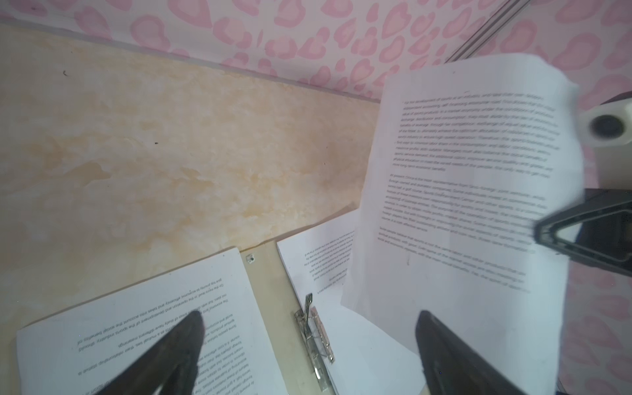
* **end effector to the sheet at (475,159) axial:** 14.4 cm
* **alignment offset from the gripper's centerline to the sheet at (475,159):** right: 16.4 cm / up: 2.2 cm
